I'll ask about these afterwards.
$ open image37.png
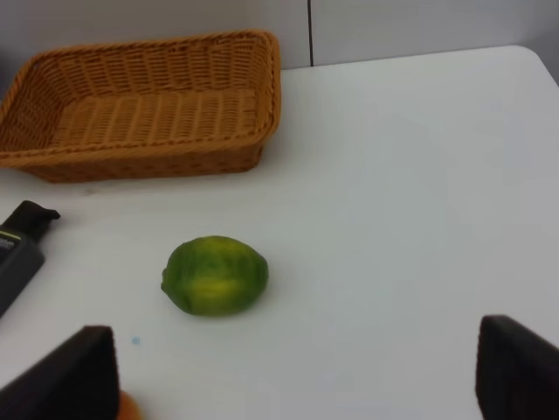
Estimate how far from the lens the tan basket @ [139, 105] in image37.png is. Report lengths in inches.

24.7

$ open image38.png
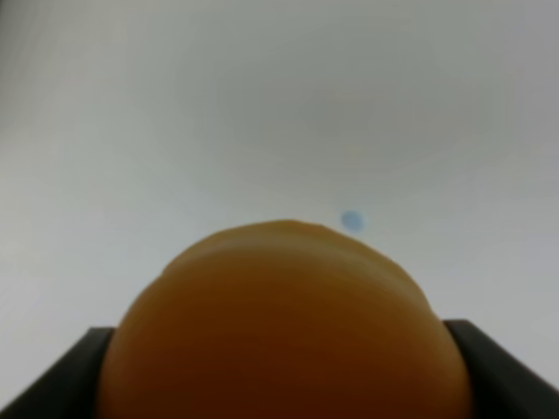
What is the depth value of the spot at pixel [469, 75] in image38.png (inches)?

7.7

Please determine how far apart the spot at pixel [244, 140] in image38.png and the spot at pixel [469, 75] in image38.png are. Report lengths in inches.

2.8

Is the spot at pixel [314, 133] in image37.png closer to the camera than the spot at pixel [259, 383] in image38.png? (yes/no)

no

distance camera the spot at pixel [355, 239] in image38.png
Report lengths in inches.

8.4

